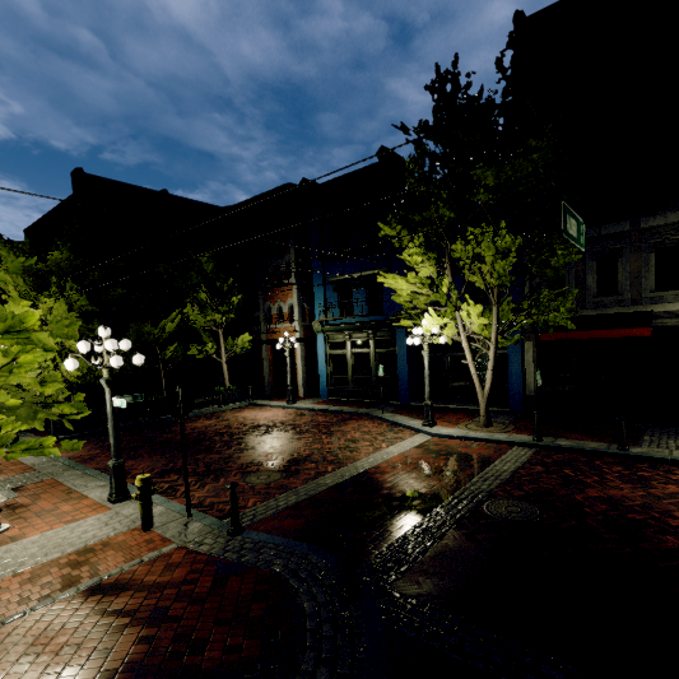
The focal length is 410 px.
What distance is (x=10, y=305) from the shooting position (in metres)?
2.86

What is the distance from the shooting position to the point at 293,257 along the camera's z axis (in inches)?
920

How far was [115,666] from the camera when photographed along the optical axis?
13.0ft

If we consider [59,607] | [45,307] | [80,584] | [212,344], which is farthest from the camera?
[212,344]

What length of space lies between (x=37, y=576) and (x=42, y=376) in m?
12.0

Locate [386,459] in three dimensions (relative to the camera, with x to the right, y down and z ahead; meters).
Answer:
(1.28, 3.26, 10.80)

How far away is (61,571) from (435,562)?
5.50m

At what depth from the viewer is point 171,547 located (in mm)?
6387

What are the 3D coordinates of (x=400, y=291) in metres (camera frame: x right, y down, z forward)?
(2.14, -1.65, 14.28)

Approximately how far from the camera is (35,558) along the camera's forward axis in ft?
20.7

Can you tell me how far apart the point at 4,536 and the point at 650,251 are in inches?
717

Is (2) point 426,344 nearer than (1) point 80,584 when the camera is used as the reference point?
No

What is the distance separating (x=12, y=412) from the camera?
242 cm

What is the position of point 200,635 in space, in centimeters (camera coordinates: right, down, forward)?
(-157, 335, 444)

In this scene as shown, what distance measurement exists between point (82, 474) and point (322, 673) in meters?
9.50

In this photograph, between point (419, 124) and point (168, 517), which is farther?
point (419, 124)

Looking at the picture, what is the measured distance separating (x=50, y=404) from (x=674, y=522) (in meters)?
8.65

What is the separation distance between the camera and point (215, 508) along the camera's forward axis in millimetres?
8171

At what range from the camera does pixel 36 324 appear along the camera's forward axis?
216 cm

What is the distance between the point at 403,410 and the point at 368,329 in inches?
183

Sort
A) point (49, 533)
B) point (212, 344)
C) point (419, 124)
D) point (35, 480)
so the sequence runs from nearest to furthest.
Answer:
point (49, 533) → point (35, 480) → point (419, 124) → point (212, 344)

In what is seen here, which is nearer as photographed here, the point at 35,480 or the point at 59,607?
the point at 59,607

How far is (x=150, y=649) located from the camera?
420 cm
